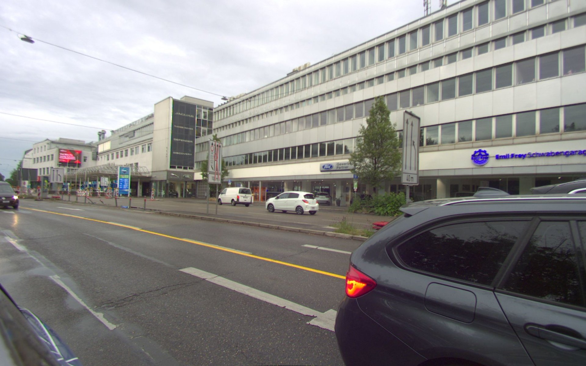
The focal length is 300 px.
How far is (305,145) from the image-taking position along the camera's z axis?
3669cm

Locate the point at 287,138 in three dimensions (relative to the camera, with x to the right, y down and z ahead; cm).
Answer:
(-13, -541, 3919)

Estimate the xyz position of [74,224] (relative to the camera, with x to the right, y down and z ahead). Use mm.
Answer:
(-8461, 1657, 12056)

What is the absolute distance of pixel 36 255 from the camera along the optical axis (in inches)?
262

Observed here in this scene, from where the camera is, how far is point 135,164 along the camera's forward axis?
73132mm

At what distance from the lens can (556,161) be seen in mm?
18847

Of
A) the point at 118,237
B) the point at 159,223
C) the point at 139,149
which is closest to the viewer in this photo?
the point at 118,237

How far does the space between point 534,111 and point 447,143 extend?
271 inches

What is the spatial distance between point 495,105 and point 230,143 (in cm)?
4153

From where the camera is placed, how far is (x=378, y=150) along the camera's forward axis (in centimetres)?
2536

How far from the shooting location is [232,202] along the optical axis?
31657 millimetres

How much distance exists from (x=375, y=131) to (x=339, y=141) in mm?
11063

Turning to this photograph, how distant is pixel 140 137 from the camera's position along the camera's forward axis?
71.0 metres

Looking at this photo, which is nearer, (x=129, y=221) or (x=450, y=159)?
(x=129, y=221)

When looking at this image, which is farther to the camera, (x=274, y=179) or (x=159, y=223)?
(x=274, y=179)

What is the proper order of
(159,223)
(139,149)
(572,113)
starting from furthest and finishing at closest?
1. (139,149)
2. (572,113)
3. (159,223)

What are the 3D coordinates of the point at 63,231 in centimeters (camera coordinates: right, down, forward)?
(-756, 162, 1021)

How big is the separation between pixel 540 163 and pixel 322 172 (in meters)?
19.0

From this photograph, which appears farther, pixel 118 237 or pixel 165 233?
pixel 165 233

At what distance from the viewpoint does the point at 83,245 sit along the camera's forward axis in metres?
7.78

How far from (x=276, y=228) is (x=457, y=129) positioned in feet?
63.8

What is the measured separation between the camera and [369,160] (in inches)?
1159

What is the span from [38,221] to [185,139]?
49633 millimetres
